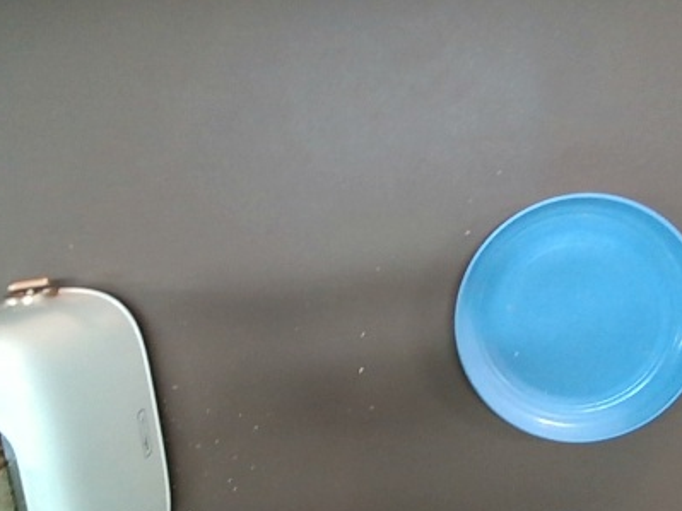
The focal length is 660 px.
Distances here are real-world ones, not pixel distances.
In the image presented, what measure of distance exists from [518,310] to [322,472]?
8.51 inches

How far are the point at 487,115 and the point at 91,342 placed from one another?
33.9cm

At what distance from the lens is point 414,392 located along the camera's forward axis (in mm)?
545

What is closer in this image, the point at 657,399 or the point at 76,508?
the point at 76,508

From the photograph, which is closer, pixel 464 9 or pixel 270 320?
pixel 464 9

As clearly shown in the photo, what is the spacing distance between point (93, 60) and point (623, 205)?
1.402 ft

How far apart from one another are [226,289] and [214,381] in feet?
0.261

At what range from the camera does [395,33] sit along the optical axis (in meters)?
0.515

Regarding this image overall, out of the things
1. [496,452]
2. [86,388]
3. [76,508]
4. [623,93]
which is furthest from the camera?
[496,452]

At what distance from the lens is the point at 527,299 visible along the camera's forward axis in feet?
1.702

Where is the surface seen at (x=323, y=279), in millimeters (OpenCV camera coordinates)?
(-13, 20, 542)

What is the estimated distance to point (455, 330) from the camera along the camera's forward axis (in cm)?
51.3

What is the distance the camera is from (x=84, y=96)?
0.545m

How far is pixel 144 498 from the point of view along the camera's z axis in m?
0.513

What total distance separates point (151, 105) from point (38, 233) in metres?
0.142

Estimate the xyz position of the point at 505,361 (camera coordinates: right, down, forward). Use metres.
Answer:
(0.133, 0.086, 0.526)

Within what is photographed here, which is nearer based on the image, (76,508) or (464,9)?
(76,508)

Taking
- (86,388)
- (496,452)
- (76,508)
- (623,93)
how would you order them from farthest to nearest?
(496,452) → (623,93) → (86,388) → (76,508)

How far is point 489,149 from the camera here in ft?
1.695

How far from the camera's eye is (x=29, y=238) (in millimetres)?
563

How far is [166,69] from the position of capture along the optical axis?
1.759 ft

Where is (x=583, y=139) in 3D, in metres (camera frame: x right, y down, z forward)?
(0.190, -0.091, 0.508)

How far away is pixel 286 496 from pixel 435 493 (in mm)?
128
